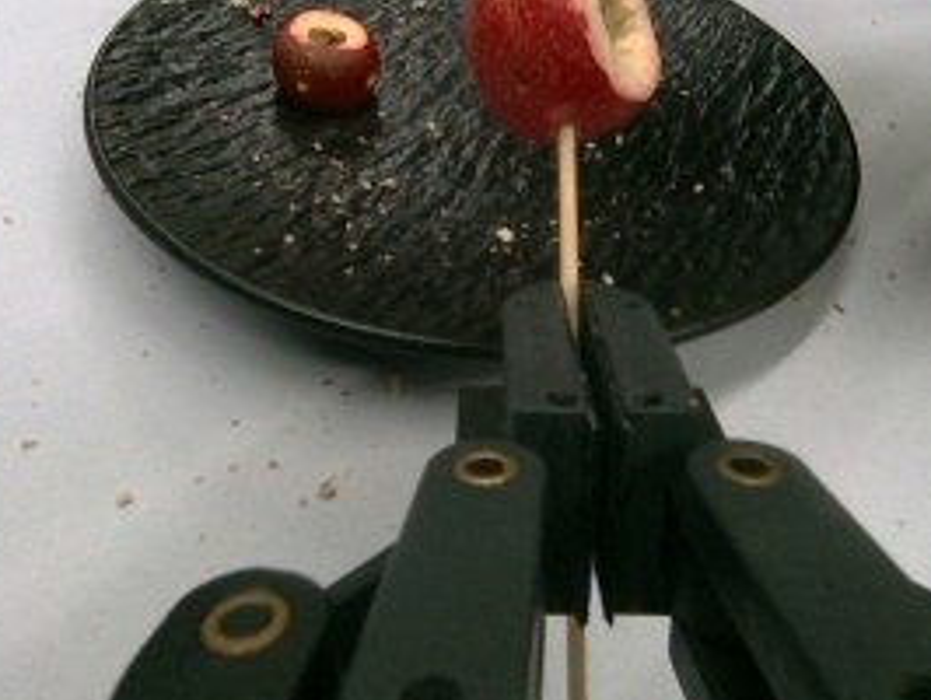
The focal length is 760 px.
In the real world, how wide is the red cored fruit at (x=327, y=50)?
Roughly 2.9 centimeters.
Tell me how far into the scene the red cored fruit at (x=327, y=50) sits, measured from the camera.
Roughly 20.5 centimeters.
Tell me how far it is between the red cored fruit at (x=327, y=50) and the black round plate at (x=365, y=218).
Roughly 5.5 centimeters.
